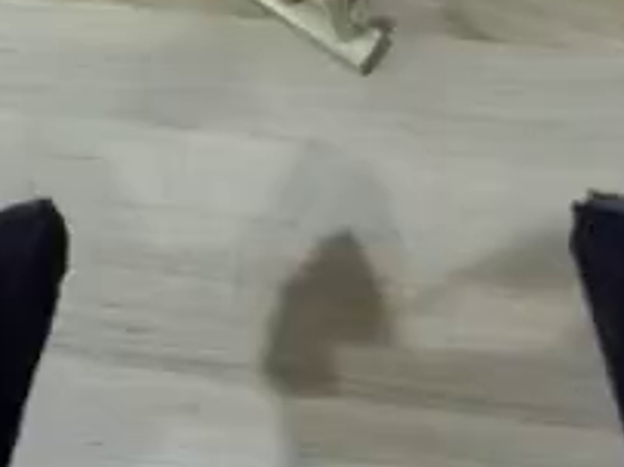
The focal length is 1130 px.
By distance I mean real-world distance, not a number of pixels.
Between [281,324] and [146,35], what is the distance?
123 mm

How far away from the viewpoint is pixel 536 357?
40.9 centimetres

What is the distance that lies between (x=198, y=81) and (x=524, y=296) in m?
0.15

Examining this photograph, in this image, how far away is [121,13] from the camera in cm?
43.5

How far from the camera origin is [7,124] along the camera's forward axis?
43.6cm

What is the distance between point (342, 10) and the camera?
406 millimetres

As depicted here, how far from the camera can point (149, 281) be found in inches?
16.78

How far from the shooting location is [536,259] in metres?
0.41

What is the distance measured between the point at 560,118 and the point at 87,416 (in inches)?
8.18

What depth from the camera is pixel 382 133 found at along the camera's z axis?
42.1 cm

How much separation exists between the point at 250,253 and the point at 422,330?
70 millimetres

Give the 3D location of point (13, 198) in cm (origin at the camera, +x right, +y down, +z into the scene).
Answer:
(-11.5, -1.4, 43.3)

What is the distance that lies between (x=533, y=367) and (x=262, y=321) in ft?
0.33

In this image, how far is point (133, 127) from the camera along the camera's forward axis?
1.414ft

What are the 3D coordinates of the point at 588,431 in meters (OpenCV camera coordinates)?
(0.098, 0.070, 0.406)

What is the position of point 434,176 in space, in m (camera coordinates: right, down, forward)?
(0.046, -0.022, 0.418)

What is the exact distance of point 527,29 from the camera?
418 millimetres
